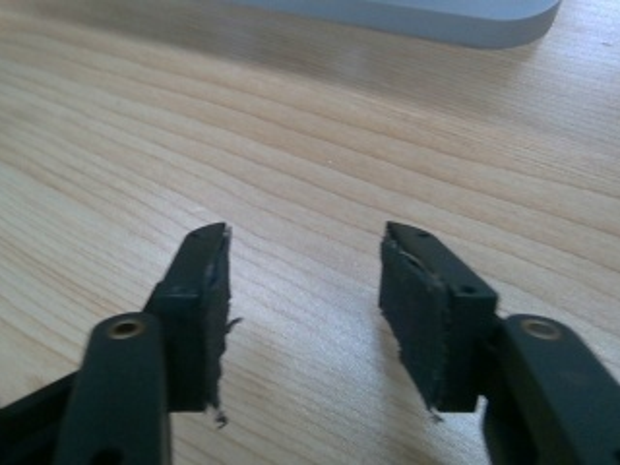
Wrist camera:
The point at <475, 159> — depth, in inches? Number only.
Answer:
5.8
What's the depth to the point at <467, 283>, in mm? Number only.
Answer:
69
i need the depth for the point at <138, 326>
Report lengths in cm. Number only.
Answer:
6.8
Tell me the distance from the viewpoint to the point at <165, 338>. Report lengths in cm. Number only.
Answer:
7.2
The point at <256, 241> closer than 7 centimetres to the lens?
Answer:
nope
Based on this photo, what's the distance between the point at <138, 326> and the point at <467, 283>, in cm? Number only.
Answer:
5.4
